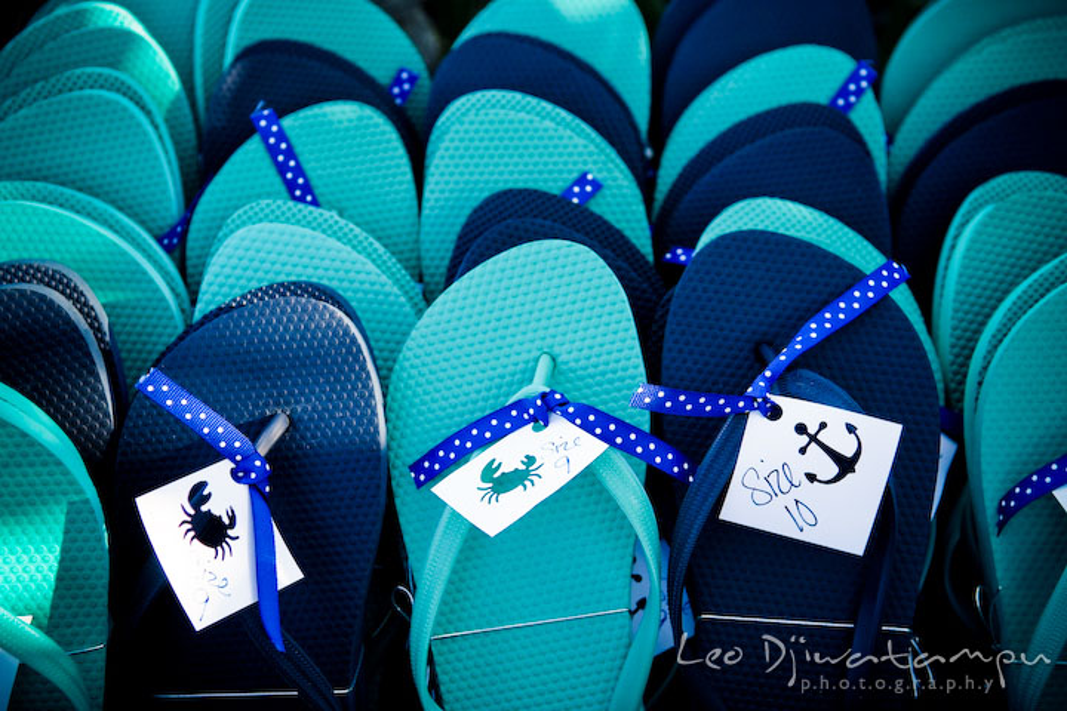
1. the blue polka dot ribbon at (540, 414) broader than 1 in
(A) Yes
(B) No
(B) No
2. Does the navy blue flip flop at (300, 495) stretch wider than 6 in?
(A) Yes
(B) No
(B) No
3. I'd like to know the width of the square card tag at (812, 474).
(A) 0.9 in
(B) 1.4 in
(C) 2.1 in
(C) 2.1 in
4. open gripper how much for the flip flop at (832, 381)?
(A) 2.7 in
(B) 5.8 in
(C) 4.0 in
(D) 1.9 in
(C) 4.0 in
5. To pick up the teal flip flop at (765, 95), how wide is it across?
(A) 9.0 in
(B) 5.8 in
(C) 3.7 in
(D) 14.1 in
(C) 3.7 in
